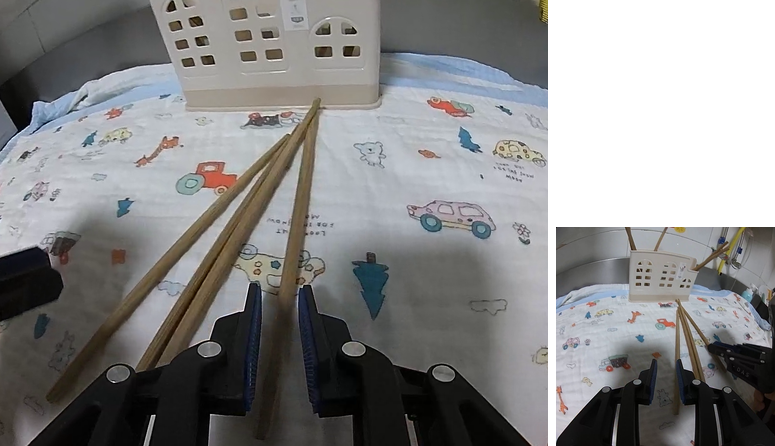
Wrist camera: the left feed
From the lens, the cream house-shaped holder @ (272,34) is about 19.8 cm away.
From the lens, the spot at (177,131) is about 25.5 cm away.
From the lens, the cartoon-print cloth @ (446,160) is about 18.0 cm away.
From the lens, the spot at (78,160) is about 26.5 cm away.
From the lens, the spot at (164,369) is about 7.1 cm away.
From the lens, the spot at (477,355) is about 10.2 cm away.
